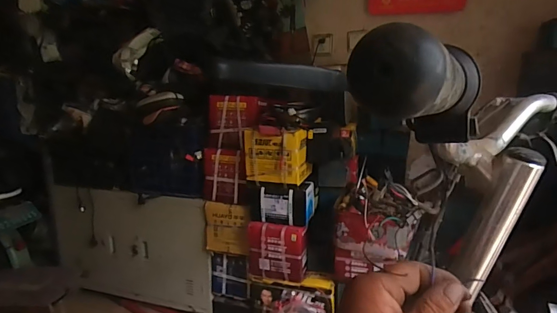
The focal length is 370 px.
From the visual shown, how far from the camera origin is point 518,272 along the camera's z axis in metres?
1.170

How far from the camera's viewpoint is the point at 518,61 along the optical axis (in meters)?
1.479

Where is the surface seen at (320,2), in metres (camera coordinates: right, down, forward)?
(0.187, -0.693, 1.656)

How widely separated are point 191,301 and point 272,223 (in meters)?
0.556

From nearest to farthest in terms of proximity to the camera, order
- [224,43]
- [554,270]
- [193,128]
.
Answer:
[554,270] < [193,128] < [224,43]

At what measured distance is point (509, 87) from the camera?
152.4cm

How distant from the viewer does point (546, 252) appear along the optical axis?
3.728 ft

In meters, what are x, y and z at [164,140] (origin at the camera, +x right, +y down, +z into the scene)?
(-0.488, -0.068, 1.575)

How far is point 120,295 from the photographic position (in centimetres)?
159.1

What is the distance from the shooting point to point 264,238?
1283mm

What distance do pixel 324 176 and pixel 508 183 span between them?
41.38 inches

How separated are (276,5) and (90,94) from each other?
0.926 meters

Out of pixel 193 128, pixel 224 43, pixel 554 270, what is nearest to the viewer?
pixel 554 270

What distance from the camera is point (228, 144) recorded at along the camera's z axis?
143.0 cm

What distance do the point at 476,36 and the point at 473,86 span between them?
1584mm

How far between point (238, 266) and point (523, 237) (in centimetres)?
98.5

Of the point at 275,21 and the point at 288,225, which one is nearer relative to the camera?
the point at 288,225

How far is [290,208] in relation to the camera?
1263mm

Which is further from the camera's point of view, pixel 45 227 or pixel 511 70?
pixel 45 227

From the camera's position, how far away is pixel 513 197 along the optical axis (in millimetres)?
355

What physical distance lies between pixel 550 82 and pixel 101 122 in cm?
177.3

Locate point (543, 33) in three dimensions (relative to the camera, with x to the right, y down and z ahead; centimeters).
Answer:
(96.0, -44.4, 133.4)
